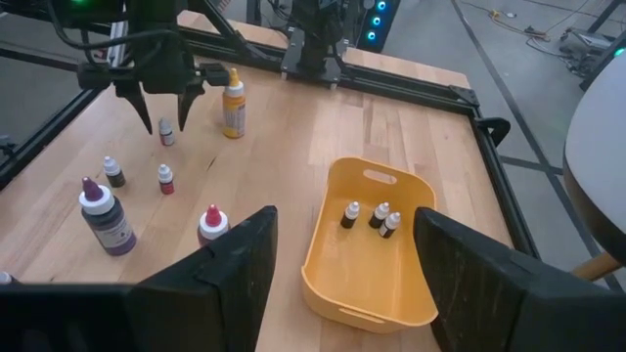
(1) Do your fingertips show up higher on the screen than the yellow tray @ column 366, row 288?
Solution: yes
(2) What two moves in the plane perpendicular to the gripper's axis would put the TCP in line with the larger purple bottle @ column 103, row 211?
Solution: left 21.8 centimeters; down 8.9 centimeters
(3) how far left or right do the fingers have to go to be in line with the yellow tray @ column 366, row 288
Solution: right 5.7 centimeters
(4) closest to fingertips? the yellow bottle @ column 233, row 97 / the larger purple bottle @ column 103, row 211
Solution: the larger purple bottle
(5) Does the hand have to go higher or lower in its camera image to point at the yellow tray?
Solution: down
